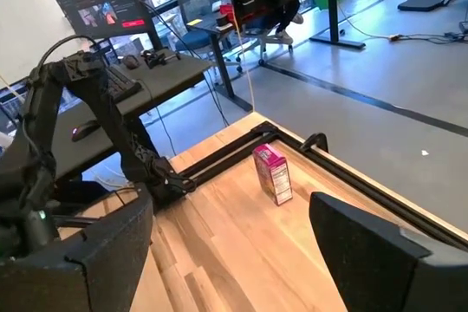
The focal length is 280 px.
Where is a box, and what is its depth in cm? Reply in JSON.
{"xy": [271, 165], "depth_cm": 57.3}
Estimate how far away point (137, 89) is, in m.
1.09
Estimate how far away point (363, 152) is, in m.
1.85
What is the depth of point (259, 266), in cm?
54.5
